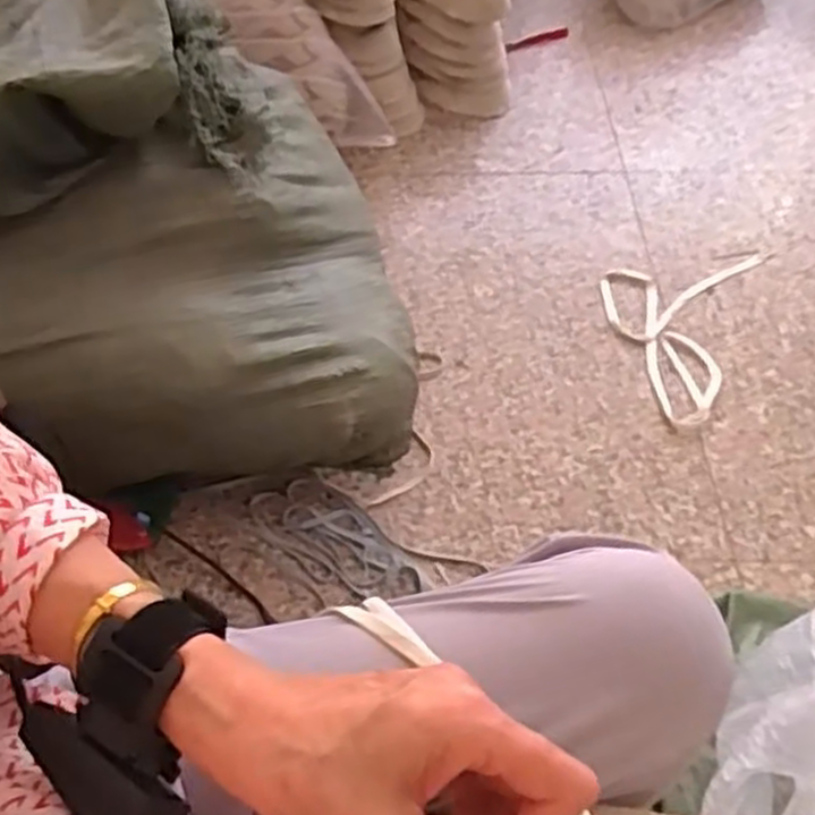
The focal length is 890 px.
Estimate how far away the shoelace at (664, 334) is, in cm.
112.0
